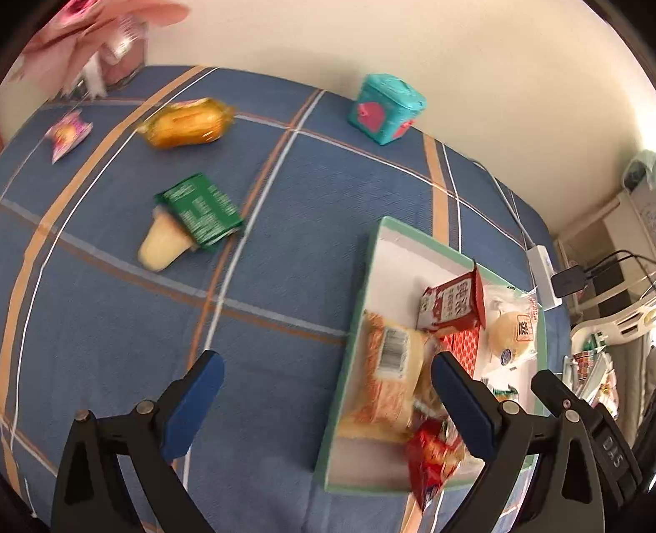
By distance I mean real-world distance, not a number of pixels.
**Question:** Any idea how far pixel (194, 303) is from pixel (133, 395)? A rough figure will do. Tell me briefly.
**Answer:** It's about 9 cm.

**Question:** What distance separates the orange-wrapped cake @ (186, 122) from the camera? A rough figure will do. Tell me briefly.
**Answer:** I'd say 20 cm.

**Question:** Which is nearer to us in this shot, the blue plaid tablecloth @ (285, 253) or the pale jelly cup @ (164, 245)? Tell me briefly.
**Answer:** The pale jelly cup.

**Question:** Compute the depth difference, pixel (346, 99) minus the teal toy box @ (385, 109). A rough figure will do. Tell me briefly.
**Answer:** I'd say 9 cm.

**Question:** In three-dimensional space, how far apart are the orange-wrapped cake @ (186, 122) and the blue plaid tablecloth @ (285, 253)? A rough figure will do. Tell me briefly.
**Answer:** Somewhere around 17 cm.

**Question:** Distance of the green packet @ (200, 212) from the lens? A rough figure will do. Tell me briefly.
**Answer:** 18 cm, roughly.

